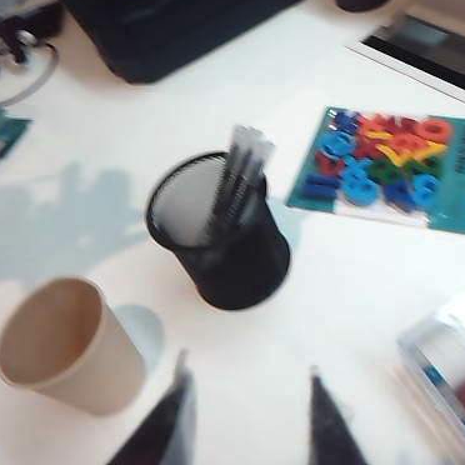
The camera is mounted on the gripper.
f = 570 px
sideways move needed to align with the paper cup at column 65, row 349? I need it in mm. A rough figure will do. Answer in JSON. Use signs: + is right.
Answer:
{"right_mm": -168}
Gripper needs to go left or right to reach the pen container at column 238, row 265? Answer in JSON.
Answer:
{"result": "left"}
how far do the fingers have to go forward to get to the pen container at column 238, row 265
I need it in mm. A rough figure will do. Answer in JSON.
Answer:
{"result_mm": 247}
